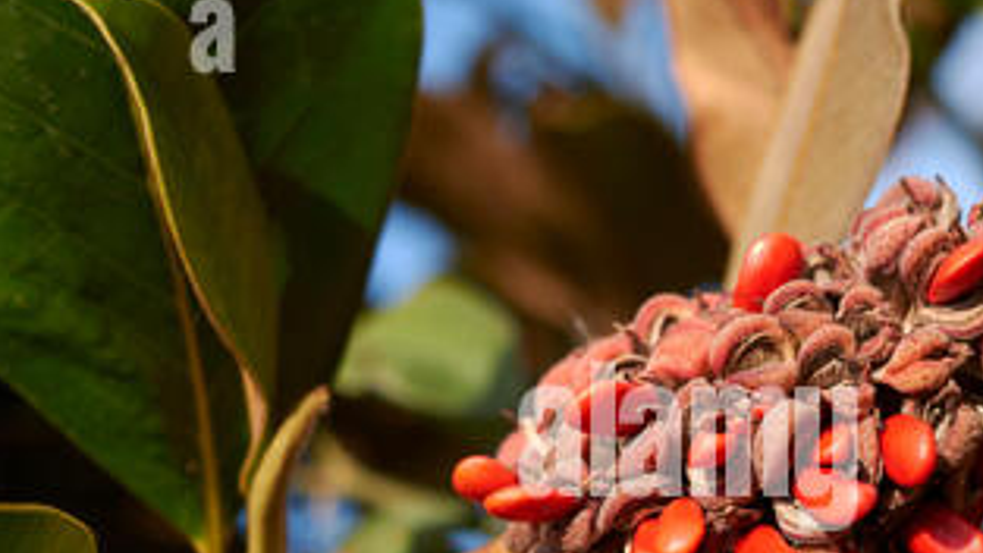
### Tell me the actual length of the red seed at (532,504).
Around 13 millimetres long.

### Ignore everything else; how wide is the dried pod husk at (755,353)?
It's about 10 millimetres across.

### Please report the distance between the lens and the red seed at (532,504).
About 285 millimetres from the camera.

### need distance the brown seed pod at (786,441) to the dried pod husk at (755,353)
My estimate is 14 millimetres.

